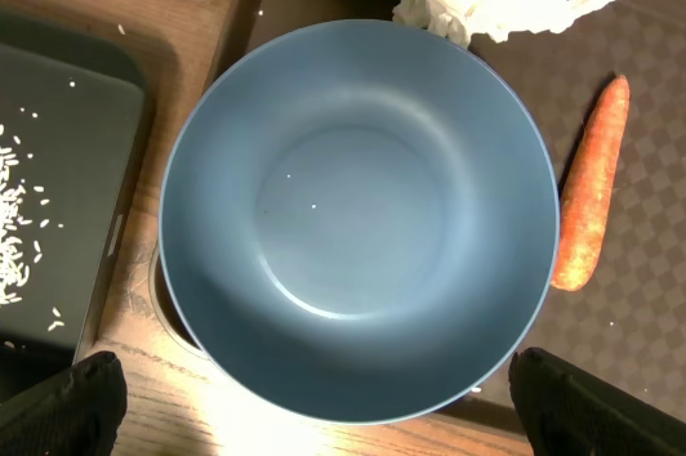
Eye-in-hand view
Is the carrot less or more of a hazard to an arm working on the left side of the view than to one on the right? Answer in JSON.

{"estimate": "less"}

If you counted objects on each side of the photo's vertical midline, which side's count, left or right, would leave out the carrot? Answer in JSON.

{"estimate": "left"}

